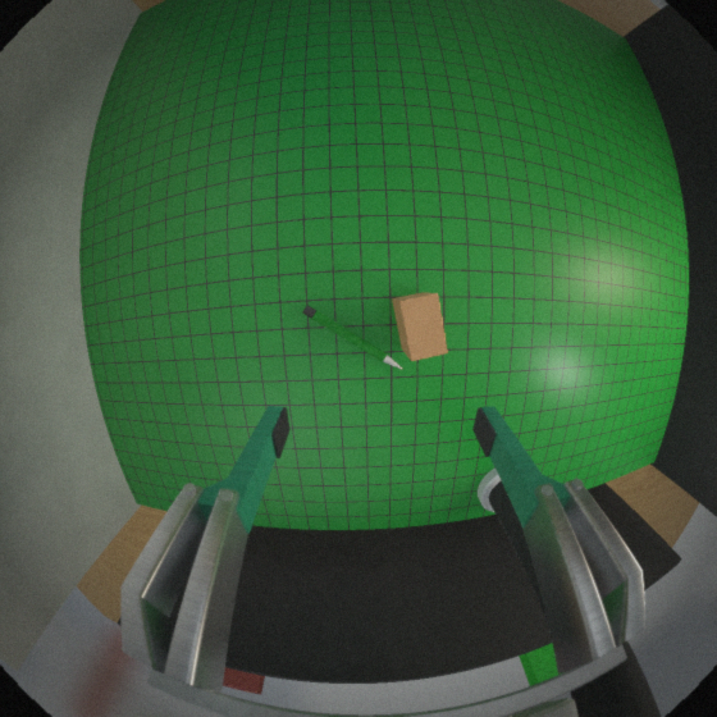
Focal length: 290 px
Q1. Should the arm shift up or down, in the image from its camera, to be aimed at the spot at pixel [432, 182]?
1: up
2: down
A1. 1

Q2. Going 50 cm along the direction the fingers point: short of the marker still?
1: No
2: Yes
A2. 1

Q3. Does the spot at pixel [410, 396] lie left or right of the jaws?
1: left
2: right
A3. 2

Q4. The spot at pixel [160, 275]: offset from the fingertips, in the hand frame?
1: left: 29.5 cm; up: 5.7 cm; forward: 23.2 cm
2: right: 29.5 cm; down: 5.7 cm; forward: 23.2 cm
3: right: 29.5 cm; up: 5.7 cm; forward: 23.2 cm
4: left: 29.5 cm; down: 5.7 cm; forward: 23.2 cm
A4. 1

Q5. Guess how far the spot at pixel [432, 182] is from the lens.
1: 18.3 cm
2: 10.7 cm
3: 31.3 cm
4: 53.5 cm
A5. 3

Q6. What's the remaining forward stroke to the box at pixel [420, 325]?
1: 16.3 cm
2: 8.0 cm
A6. 1

